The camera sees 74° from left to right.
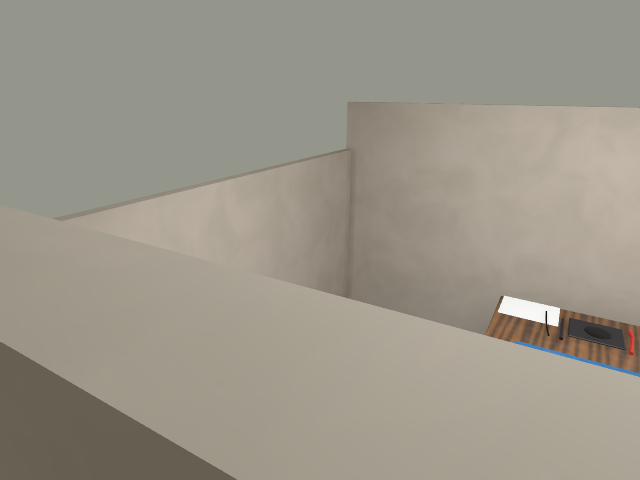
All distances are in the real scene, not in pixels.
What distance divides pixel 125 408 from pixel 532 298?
363.5 cm

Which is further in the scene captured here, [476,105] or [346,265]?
[346,265]

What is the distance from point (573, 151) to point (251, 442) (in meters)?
3.343

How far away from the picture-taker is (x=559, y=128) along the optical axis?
9.468ft

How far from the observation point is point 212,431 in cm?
11.8

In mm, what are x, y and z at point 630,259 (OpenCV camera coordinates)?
(2133, 134, 2893)

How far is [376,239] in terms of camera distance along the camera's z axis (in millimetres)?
3858

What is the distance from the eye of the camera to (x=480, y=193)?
3.274m

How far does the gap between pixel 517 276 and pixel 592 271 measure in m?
0.499

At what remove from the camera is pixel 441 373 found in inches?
5.64

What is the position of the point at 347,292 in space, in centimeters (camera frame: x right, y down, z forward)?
(27.4, 52.3, 419.7)

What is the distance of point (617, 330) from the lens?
232.1 cm

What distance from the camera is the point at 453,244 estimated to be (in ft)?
11.487

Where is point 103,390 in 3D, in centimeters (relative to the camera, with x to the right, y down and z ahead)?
(-6.9, 4.8, 13.4)

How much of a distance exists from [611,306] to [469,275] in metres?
0.995

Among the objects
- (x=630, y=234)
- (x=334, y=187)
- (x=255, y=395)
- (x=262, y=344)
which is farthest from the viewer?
(x=334, y=187)

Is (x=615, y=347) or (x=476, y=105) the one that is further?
(x=476, y=105)

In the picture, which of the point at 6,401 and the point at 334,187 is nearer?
the point at 6,401

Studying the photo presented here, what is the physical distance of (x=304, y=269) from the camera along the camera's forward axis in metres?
3.385

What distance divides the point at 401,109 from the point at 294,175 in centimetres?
109.5

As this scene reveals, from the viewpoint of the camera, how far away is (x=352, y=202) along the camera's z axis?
152.59 inches

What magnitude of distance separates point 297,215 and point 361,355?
301.4 cm

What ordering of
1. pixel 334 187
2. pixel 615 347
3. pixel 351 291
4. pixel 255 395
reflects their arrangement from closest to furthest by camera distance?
pixel 255 395, pixel 615 347, pixel 334 187, pixel 351 291
